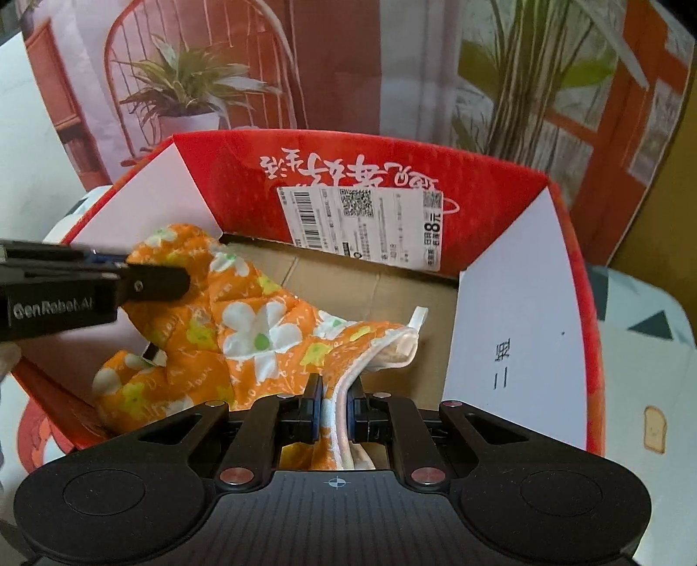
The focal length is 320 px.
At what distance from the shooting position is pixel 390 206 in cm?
23.3

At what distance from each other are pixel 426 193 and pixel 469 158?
1.65 inches

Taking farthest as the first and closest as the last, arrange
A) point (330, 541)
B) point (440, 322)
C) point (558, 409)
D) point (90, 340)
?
point (440, 322)
point (90, 340)
point (558, 409)
point (330, 541)

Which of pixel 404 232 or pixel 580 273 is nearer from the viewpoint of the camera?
pixel 580 273

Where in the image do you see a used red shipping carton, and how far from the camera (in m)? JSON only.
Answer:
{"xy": [349, 174], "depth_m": 0.224}

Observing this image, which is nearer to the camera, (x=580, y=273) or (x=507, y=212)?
(x=580, y=273)

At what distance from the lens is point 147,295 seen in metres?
0.165

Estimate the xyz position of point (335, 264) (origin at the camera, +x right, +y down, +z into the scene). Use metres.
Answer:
(0.002, -0.036, 0.295)

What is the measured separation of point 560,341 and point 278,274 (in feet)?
0.774

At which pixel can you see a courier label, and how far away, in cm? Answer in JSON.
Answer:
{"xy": [362, 222], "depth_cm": 25.3}

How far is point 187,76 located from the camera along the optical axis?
1.282 ft

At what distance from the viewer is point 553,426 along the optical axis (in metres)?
0.104

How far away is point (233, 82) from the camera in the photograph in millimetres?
389

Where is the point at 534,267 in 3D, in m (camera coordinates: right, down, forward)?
(0.118, -0.021, 0.163)

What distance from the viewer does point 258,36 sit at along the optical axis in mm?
319

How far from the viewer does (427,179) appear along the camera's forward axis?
0.206 m

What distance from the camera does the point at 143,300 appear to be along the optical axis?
164 mm

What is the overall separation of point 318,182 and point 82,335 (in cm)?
21.3

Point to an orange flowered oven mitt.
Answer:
(262, 340)

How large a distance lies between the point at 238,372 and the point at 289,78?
1.312 feet
